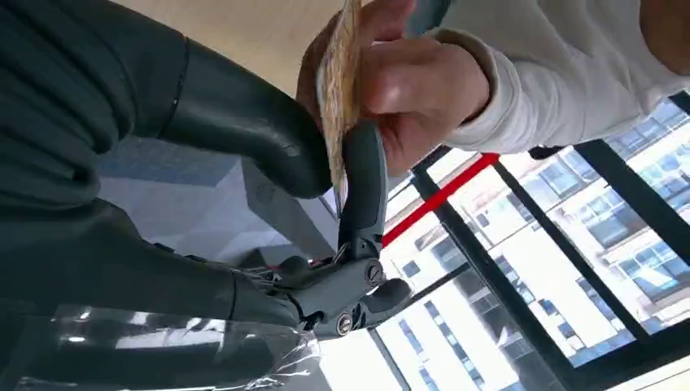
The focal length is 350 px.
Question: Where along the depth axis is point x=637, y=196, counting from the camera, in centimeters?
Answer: 288.1 centimeters

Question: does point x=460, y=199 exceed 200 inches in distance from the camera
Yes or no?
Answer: No

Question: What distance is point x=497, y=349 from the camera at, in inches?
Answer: 136.9 inches

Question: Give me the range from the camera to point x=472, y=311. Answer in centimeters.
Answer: 364.4 centimeters

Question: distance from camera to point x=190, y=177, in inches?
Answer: 77.0 inches

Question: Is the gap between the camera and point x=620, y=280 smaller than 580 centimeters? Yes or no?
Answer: Yes

